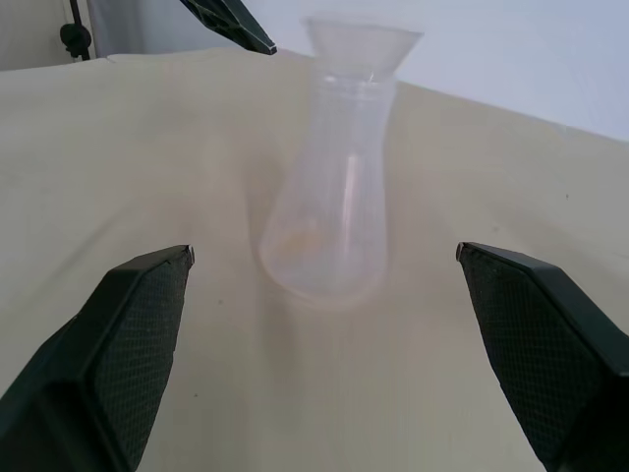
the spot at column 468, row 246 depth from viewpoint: 98 millimeters
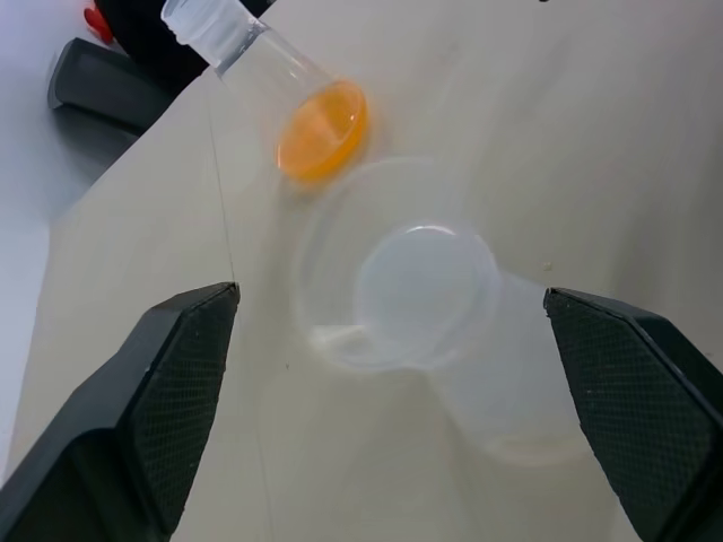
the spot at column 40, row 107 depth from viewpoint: 850 millimeters
